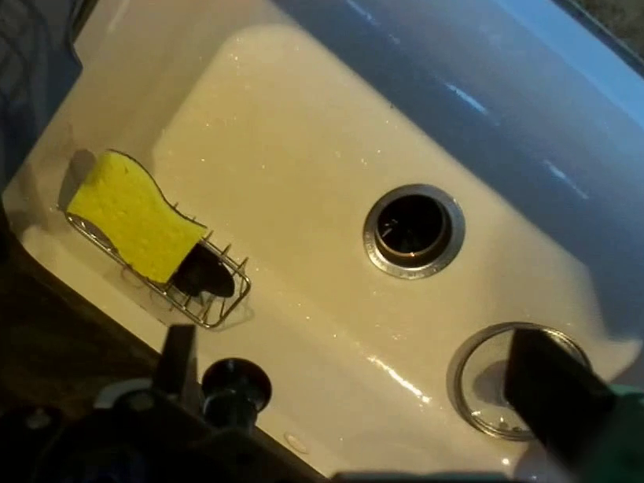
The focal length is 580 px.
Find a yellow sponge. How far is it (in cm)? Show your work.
Pixel: (154, 237)
Endpoints: (88, 174), (184, 257)
Span in the image = √((184 − 88)² + (257 − 174)²) = 127 px
Physical span ≈ 11.4 cm
Distance = focal length × physical span / span in the image = 580 × 11.4 / 127 = 52.1 cm
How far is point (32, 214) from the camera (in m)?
0.518
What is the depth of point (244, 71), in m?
0.625
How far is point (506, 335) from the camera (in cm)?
68.7
